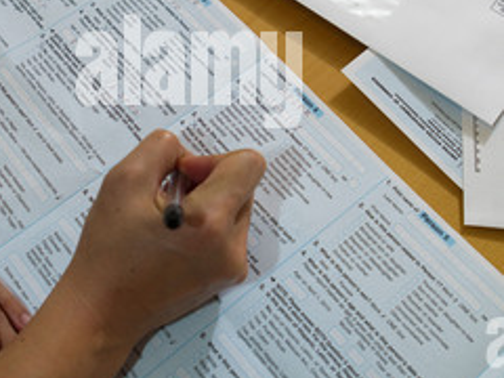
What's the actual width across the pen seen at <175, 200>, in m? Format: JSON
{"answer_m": 0.010}
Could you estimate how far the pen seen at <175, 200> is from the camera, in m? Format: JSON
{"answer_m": 0.574}
